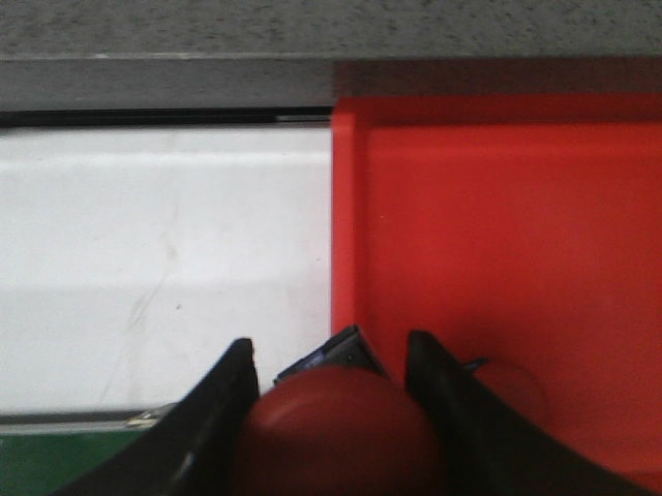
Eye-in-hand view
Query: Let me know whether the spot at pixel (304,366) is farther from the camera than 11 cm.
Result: Yes.
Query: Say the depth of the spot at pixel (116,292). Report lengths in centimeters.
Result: 31 cm.
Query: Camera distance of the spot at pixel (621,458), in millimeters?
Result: 286 mm.
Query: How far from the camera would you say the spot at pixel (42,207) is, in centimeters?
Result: 33 cm.
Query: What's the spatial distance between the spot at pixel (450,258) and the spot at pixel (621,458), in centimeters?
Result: 14 cm.
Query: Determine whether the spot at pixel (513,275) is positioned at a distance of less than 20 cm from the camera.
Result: No.
